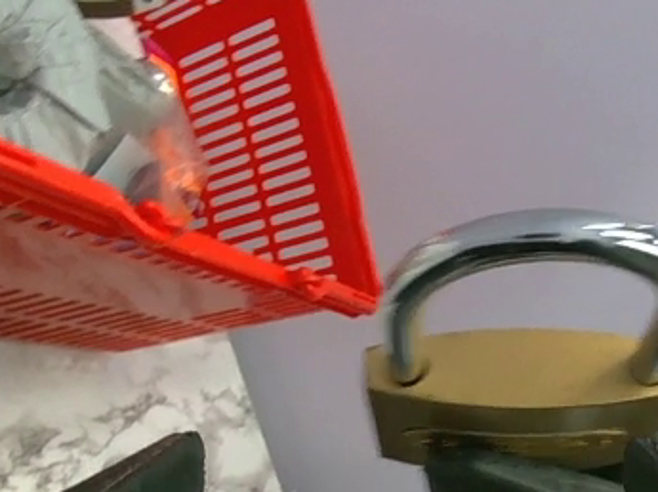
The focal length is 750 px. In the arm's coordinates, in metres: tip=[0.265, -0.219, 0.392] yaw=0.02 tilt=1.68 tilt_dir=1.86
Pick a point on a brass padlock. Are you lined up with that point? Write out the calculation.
Brass padlock: at (561, 399)
Where the gripper would land if it went straight down: (410, 446)
Offset right in the picture ≈ 0.001 m
Offset up in the picture ≈ 0.002 m
Picture right, in the arm's axes = (cos(yaw), sin(yaw)) = (cos(0.02), sin(0.02)) = (1.000, 0.020)
Picture up, in the arm's axes = (-sin(yaw), cos(yaw)) = (-0.020, 1.000)
Move = offset right * picture right + offset up * picture up = 0.001 * (1.000, 0.020) + 0.002 * (-0.020, 1.000) = (0.001, 0.002) m
Goal = tip + move = (0.265, -0.219) + (0.001, 0.002) = (0.266, -0.217) m
Length of the move = sqrt(0.001^2 + 0.002^2) = 0.002 m
Lined up (within 0.02 m)? 0.002 < 0.02, so yes
